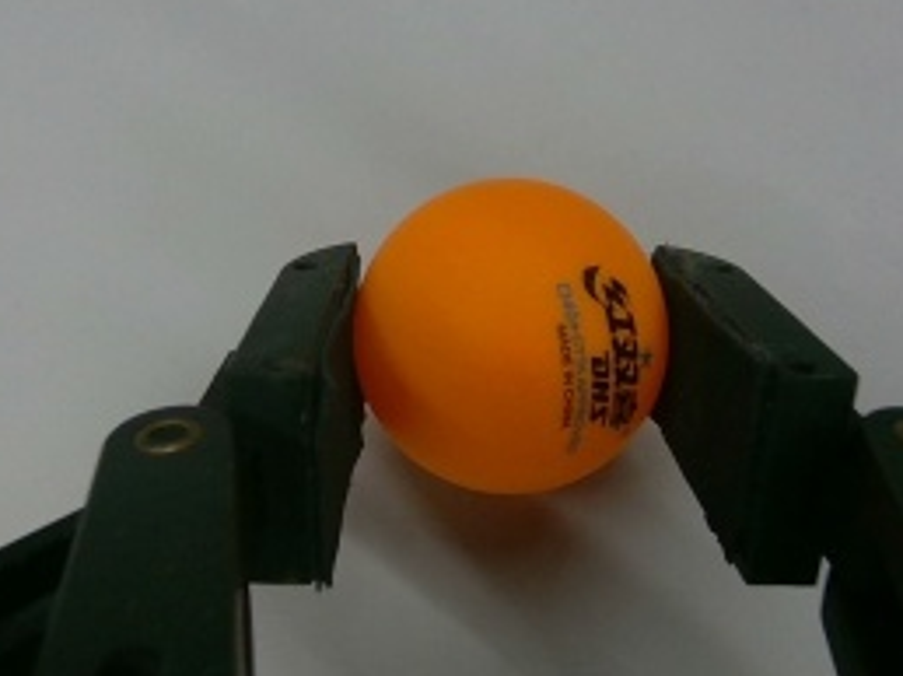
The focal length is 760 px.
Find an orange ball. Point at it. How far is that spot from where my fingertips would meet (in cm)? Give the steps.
Where the fingertips would meet: pixel (503, 306), depth ≈ 11.2 cm
Orange ball: pixel (509, 323), depth ≈ 7.0 cm
Ahead = object depth - fingertip depth = 7.0 - 11.2 = -4.2 cm
Right of the fingertips ≈ -0.3 cm
Down from the fingertips ≈ -0.1 cm
Total distance = √(ahead² + right² + down²) = √((-4.2)² + (-0.3)² + (-0.1)²) = 4.2 cm
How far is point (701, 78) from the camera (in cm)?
14.8
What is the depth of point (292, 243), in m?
0.130
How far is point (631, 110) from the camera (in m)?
0.144
